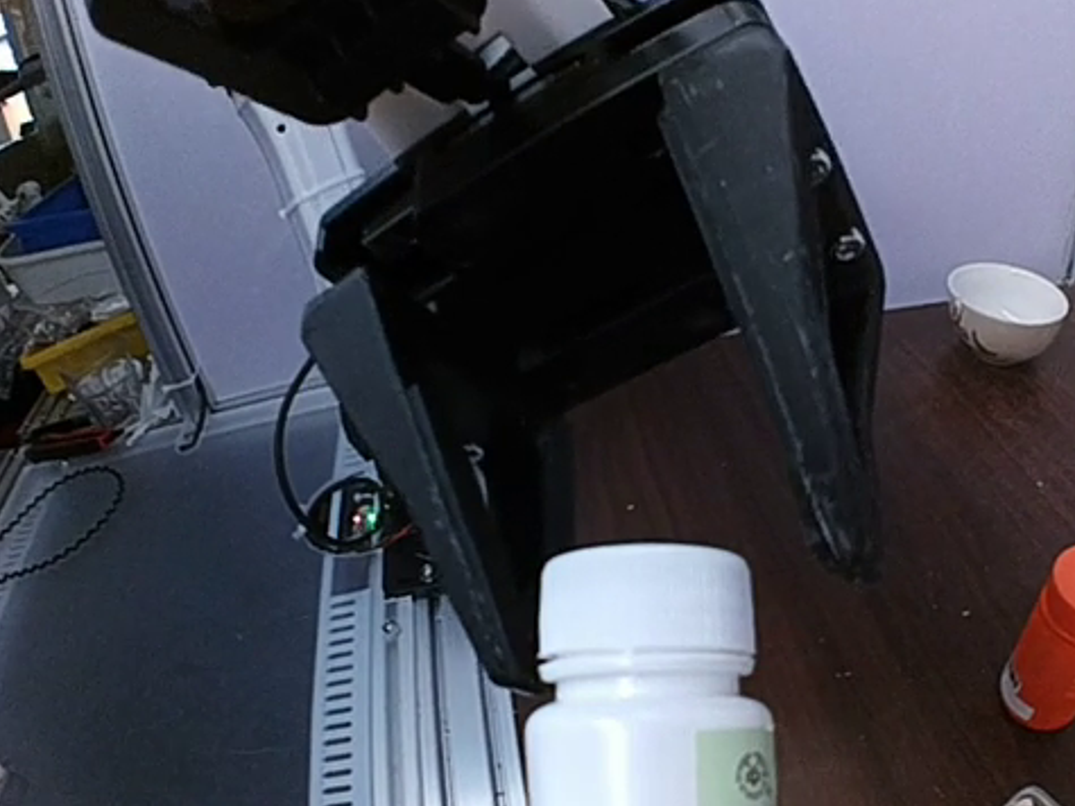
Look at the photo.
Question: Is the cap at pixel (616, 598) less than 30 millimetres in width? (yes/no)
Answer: Yes

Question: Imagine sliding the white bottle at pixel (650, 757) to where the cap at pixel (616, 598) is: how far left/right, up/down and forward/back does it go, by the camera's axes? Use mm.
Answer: left 3, up 15, forward 7

